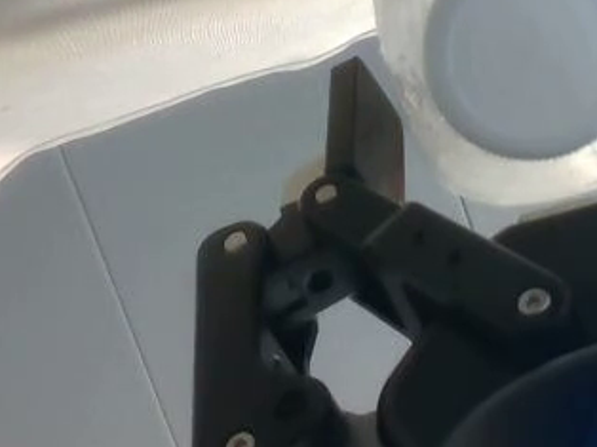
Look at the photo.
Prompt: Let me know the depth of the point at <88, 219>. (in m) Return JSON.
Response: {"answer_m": 1.185}

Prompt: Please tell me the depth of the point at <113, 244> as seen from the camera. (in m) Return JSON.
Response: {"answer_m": 1.189}

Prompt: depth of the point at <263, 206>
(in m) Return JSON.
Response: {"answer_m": 1.192}

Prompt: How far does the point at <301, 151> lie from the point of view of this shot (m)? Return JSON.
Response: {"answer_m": 1.185}

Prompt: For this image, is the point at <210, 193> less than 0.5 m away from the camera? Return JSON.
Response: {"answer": false}

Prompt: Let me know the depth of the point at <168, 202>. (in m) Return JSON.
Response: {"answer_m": 1.188}

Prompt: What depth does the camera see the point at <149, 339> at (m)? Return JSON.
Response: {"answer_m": 1.201}

